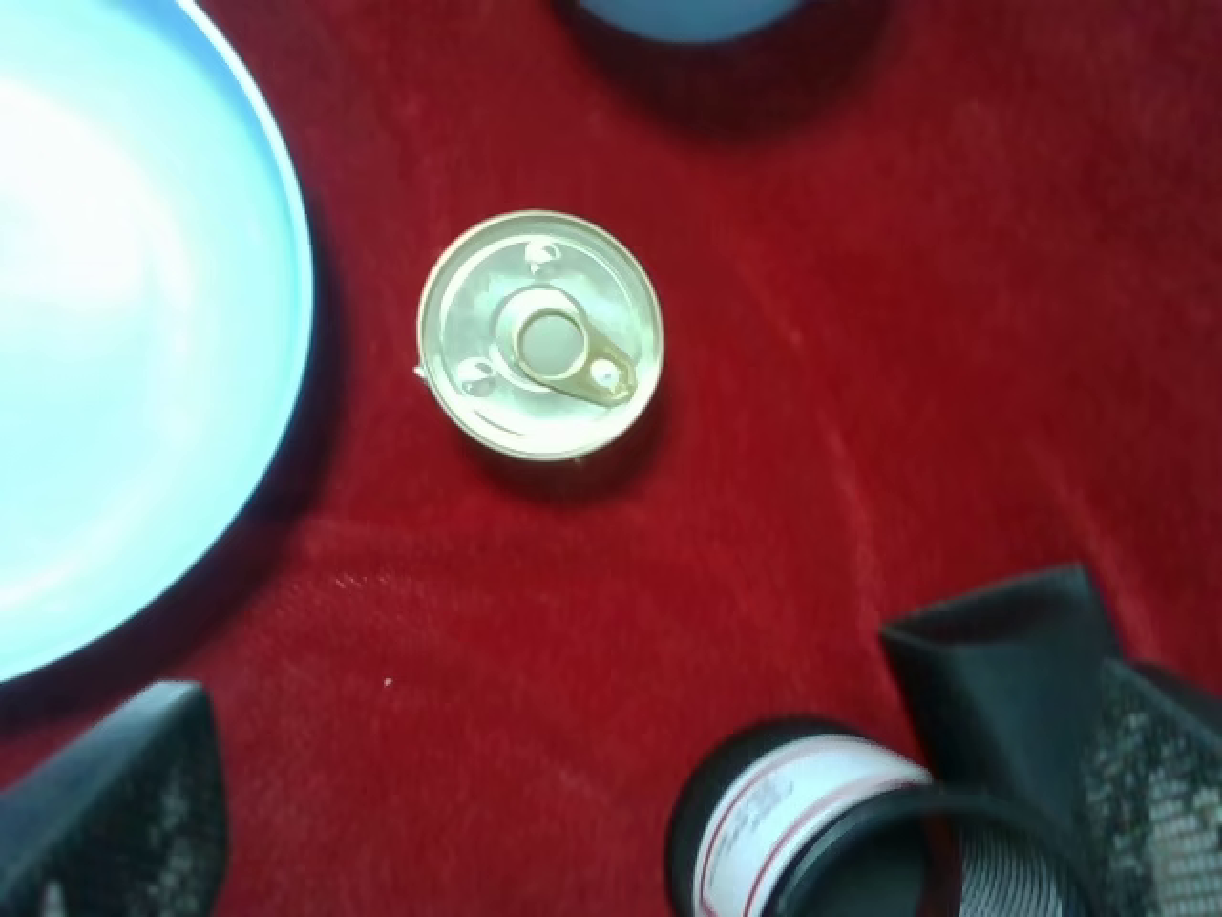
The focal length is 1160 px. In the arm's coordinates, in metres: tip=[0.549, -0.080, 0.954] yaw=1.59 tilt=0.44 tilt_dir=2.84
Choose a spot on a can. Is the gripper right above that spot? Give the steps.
Can: at (541, 342)
Going straight down, the gripper lands at: (483, 581)
Gap right in the image ≈ 0.012 m
Gap up in the image ≈ 0.066 m
Image right, in the arm's axes = (cos(yaw), sin(yaw)) = (cos(1.59), sin(1.59)) = (-0.019, 1.000)
Image up, in the arm's axes = (-sin(yaw), cos(yaw)) = (-1.000, -0.019)
Move = gap right × image right + gap up × image up = 0.012 × (-0.019, 1.000) + 0.066 × (-1.000, -0.019) = (-0.066, 0.011) m
Goal = tip + move = (0.549, -0.080) + (-0.066, 0.011) = (0.483, -0.069) m
Length of the move = √((-0.066)² + 0.011²) = 0.067 m
Lined up (within 0.02 m)? 0.067 ≥ 0.02, so no
